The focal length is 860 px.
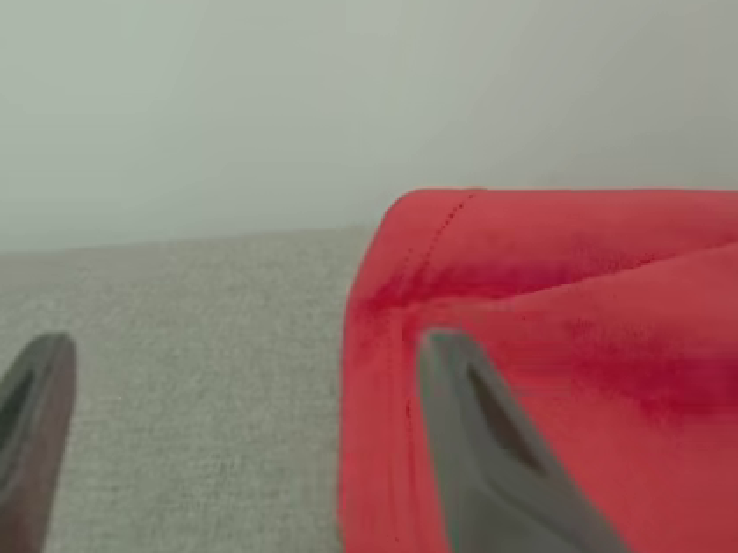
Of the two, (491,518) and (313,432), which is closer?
(491,518)

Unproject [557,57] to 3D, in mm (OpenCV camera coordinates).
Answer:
(92, -109, 455)

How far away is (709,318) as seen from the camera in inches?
8.17

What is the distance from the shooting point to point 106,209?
1.550ft

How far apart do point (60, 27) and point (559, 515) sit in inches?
16.05

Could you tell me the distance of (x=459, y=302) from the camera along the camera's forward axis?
0.786ft

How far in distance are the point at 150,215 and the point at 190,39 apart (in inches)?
3.97

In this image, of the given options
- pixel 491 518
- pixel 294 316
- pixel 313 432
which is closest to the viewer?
pixel 491 518

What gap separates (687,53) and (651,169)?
6.2 centimetres

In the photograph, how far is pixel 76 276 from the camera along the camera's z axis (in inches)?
12.24

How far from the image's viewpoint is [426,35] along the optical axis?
444mm

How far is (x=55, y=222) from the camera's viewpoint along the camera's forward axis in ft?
1.550

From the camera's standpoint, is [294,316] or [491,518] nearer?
[491,518]

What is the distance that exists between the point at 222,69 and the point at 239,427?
264 millimetres

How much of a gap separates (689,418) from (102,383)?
0.155 meters

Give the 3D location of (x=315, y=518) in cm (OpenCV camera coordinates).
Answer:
(-1.2, 5.6, 19.6)

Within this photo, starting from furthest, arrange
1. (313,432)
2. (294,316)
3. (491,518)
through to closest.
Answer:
1. (294,316)
2. (313,432)
3. (491,518)

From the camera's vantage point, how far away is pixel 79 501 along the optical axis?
0.661ft

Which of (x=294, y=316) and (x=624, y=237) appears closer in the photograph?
(x=624, y=237)

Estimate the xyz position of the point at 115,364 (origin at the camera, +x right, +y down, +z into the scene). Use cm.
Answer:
(-7.8, 2.7, 25.4)

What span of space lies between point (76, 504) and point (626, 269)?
0.496 ft

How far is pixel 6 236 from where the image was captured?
1.555ft

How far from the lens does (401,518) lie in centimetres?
19.2
